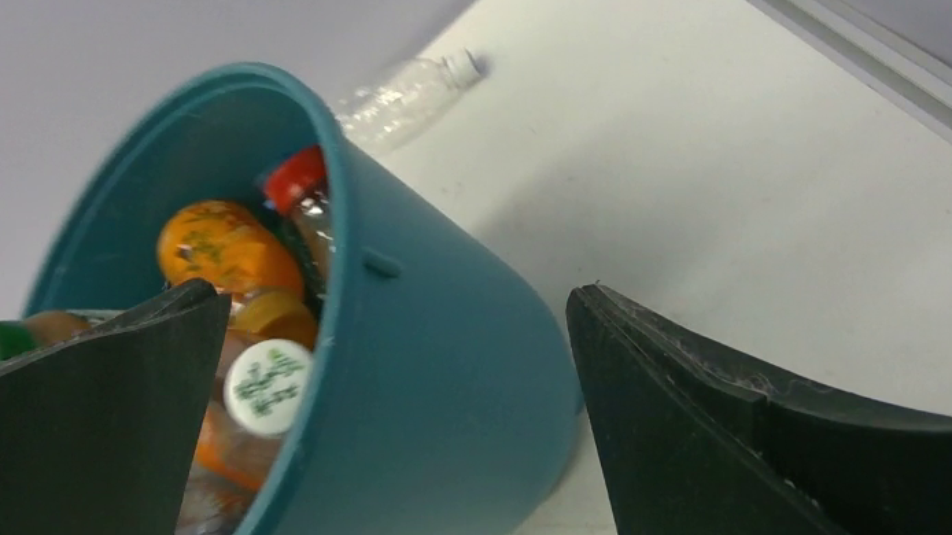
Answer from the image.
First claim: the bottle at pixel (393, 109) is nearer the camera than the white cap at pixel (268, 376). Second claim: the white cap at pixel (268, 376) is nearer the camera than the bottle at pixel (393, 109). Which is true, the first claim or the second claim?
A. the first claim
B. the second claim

B

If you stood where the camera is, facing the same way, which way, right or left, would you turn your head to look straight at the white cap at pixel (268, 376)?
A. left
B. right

A

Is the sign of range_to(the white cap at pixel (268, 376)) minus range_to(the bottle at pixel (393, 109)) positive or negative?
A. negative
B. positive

A

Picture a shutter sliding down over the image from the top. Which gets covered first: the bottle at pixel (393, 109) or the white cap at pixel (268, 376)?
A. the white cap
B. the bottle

B

